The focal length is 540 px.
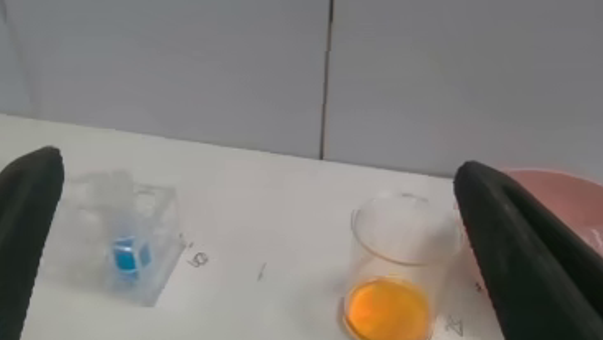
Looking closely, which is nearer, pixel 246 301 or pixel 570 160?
pixel 246 301

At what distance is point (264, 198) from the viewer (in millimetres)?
594

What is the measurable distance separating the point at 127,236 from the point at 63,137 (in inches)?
12.54

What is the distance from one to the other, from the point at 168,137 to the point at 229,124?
0.091 meters

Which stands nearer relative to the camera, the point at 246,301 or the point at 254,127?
the point at 246,301

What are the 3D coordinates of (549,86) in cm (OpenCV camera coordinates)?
(23.0, -7.7, 55.2)

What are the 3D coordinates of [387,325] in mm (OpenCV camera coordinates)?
(66, 123, 432)

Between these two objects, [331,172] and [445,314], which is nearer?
[445,314]

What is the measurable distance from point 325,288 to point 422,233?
10.4cm

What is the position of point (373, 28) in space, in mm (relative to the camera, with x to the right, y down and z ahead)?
(67, -137, 547)

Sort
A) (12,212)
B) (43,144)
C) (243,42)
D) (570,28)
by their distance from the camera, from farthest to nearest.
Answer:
1. (43,144)
2. (243,42)
3. (570,28)
4. (12,212)

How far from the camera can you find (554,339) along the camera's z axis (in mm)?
92

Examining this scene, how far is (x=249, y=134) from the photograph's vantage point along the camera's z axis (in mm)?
653

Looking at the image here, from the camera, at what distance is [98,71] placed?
643mm

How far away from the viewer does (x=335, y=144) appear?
637mm

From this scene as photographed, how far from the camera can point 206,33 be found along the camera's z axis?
584 mm

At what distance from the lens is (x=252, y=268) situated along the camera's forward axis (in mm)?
509

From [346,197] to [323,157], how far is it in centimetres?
7.1

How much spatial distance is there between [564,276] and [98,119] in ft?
2.220

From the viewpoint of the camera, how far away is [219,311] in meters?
0.464

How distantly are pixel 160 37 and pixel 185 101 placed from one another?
0.272 feet

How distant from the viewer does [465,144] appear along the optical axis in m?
0.605

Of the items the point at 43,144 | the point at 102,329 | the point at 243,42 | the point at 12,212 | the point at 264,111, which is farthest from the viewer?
the point at 43,144
